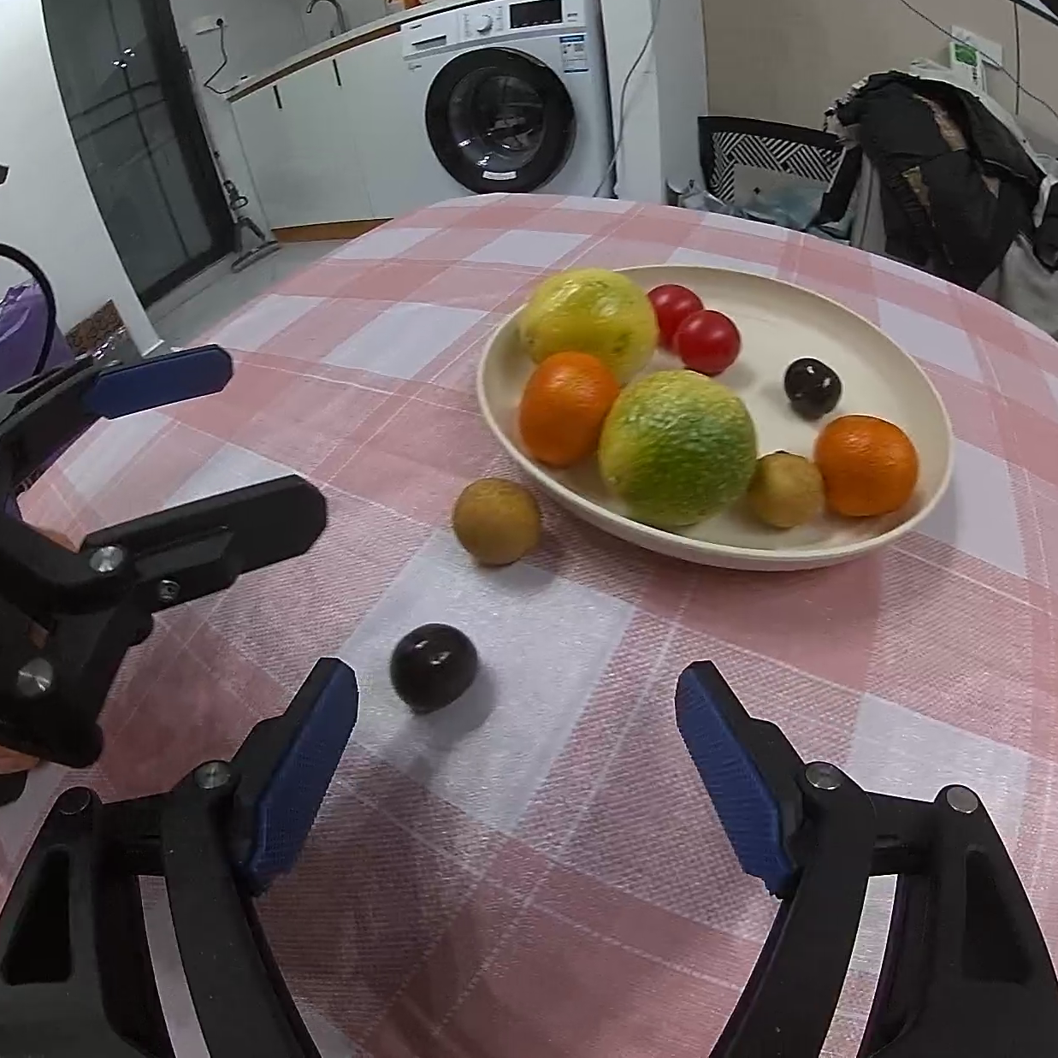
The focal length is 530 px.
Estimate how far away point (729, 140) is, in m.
1.43
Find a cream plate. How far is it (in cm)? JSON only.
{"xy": [910, 375], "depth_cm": 18.0}
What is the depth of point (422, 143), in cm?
149.9
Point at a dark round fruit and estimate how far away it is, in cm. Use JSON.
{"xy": [433, 667], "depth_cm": 13.5}
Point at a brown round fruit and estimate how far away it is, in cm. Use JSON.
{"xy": [497, 522], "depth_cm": 16.0}
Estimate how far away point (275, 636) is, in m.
0.17
